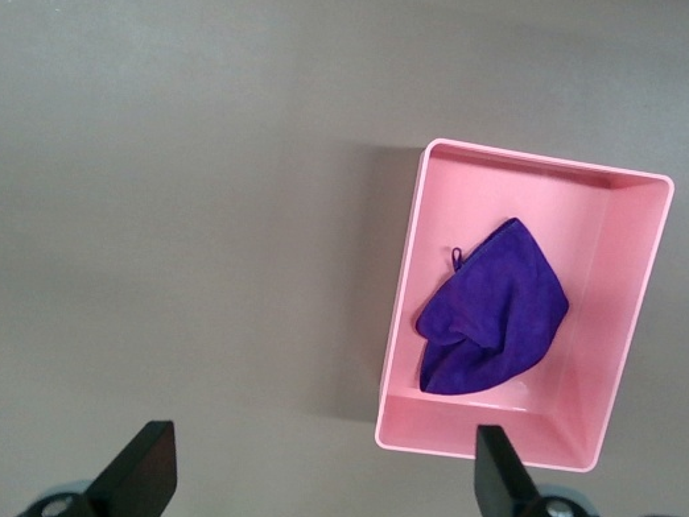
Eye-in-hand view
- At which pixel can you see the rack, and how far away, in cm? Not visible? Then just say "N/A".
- N/A
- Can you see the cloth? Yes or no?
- yes
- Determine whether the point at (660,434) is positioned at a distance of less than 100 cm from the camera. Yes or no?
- yes
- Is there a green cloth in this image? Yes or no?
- no
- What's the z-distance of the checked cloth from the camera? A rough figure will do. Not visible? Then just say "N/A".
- N/A
